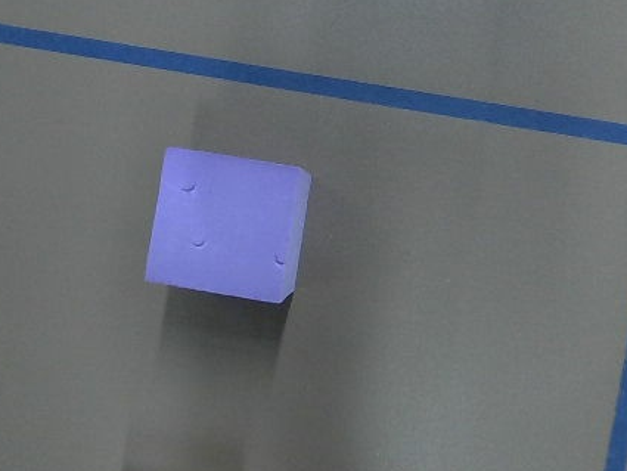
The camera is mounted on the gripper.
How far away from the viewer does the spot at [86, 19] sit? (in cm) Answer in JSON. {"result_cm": 36.0}
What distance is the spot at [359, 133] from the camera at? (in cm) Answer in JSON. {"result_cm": 35.0}
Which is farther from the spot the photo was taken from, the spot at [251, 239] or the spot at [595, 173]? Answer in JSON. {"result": "spot at [595, 173]"}
